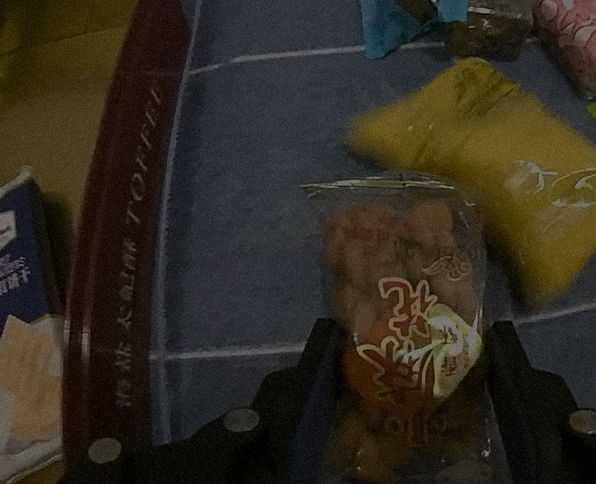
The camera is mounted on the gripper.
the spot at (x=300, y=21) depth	205mm
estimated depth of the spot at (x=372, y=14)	198mm
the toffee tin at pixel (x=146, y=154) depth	171mm
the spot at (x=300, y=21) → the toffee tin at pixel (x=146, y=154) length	97mm
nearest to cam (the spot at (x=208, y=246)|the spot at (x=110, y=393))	The spot at (x=110, y=393)
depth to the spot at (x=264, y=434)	79mm
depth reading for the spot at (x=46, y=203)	191mm
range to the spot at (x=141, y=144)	165mm
